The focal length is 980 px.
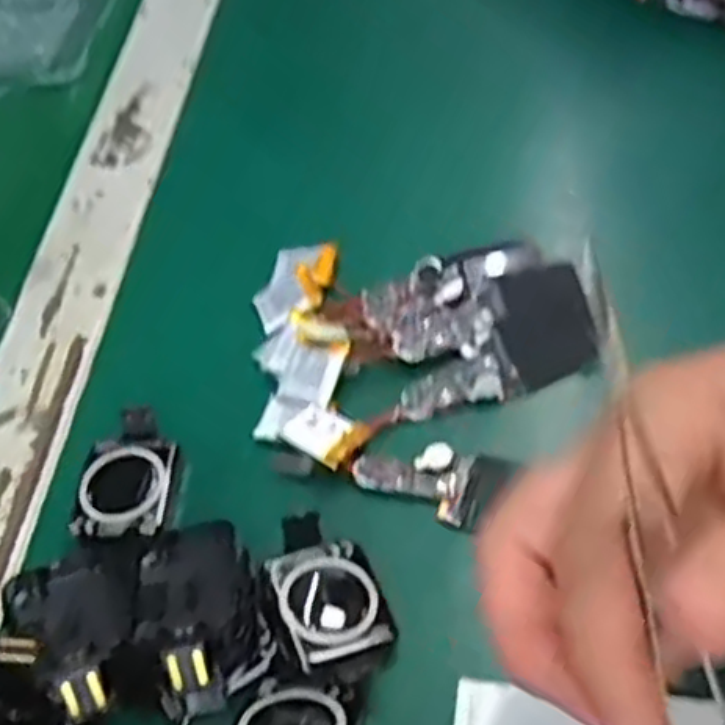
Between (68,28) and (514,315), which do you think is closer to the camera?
(514,315)

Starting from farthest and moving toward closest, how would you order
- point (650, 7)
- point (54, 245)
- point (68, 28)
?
point (68, 28) → point (650, 7) → point (54, 245)

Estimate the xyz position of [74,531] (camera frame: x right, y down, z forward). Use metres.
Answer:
(-0.093, 0.055, 0.321)

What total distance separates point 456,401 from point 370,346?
38mm

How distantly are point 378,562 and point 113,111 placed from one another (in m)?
0.279

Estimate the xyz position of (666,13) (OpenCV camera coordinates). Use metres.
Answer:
(0.145, -0.166, 0.466)

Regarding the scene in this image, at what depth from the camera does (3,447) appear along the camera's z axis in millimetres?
361

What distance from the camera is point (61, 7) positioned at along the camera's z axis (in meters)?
0.550

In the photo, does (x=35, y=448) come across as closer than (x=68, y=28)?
Yes

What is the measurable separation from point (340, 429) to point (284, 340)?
46 millimetres

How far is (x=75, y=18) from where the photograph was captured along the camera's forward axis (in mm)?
541

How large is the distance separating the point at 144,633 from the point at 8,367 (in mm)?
154

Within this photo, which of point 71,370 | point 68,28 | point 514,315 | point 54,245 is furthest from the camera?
point 68,28

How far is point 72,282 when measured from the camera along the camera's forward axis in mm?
406

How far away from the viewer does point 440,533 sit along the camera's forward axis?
30.7 centimetres

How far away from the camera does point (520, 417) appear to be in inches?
13.01

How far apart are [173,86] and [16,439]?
201mm

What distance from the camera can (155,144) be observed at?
46.1 cm

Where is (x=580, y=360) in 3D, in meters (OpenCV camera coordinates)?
(0.077, 0.000, 0.343)

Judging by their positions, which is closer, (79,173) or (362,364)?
(362,364)

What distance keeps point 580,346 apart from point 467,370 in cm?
4.2

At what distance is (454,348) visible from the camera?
347mm

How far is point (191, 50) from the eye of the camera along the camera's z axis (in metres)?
0.493
